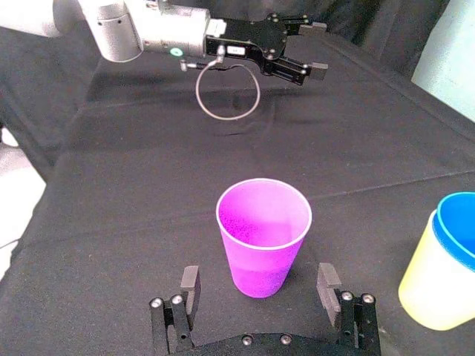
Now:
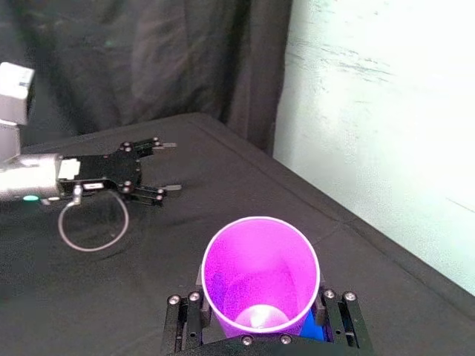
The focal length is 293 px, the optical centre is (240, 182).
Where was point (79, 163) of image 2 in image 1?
[225, 24]
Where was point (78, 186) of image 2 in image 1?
[222, 47]
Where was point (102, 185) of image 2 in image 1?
[244, 52]
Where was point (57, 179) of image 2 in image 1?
[204, 35]
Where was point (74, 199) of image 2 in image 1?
[217, 58]
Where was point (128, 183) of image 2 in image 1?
[272, 51]
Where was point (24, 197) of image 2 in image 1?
[172, 50]
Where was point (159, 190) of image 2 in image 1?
[305, 65]
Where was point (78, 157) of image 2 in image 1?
[225, 19]
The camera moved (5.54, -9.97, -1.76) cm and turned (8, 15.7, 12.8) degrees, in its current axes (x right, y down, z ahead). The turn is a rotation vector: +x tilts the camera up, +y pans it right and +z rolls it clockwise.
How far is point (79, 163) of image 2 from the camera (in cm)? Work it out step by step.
Match in image 1: (225, 24)
Lens distortion: small
Corrected for the turn = (225, 24) rotated by (-8, -15.7, -12.8) degrees = (114, 81)
Shift in y = 81 − 163 = -82 px
Pixels from centre = 81 − 182 = -101 px
Depth = (focal length × move down − pixels from centre × move ahead) / shift = (293 × (-9.97) − (-101) × (-1.76)) / (-82) = (-2921.21 − 177.76) / (-82) = -3098.97 / (-82) = 37.8 cm
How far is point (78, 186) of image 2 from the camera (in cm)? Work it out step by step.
Match in image 1: (222, 47)
Lens distortion: small
Corrected for the turn = (222, 47) rotated by (-8, -15.7, -12.8) degrees = (115, 103)
Shift in y = 103 − 186 = -83 px
Pixels from centre = 103 − 182 = -79 px
Depth = (focal length × move down − pixels from centre × move ahead) / shift = (293 × (-9.97) − (-79) × (-1.76)) / (-83) = (-2921.21 − 139.04) / (-83) = -3060.25 / (-83) = 36.9 cm
